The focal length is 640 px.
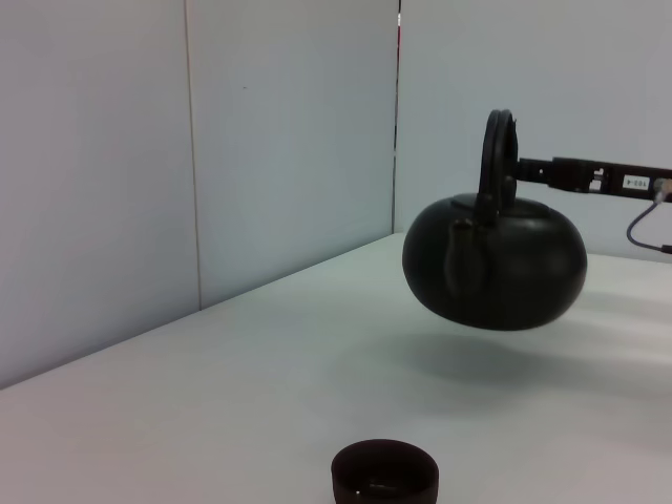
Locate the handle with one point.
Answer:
[496,147]

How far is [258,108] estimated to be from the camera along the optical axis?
0.676m

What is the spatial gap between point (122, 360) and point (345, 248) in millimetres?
412

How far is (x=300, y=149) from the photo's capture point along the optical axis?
74.8 centimetres

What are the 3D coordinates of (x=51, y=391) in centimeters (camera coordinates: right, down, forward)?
(-19.9, 9.8, 46.5)

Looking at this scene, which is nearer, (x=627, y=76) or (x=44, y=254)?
(x=44, y=254)

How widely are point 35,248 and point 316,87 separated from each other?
391 mm

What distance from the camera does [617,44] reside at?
768mm

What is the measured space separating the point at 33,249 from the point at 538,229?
1.190 ft

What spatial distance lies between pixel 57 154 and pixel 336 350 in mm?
266

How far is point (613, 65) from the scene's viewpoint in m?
0.776

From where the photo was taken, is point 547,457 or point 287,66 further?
point 287,66

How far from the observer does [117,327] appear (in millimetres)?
563

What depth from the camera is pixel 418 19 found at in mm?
886

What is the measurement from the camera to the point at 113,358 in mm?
520

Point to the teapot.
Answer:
(496, 264)

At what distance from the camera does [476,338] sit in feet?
1.809

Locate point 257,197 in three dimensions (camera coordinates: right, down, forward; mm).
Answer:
(-77, -62, 696)

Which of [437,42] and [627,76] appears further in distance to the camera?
[437,42]
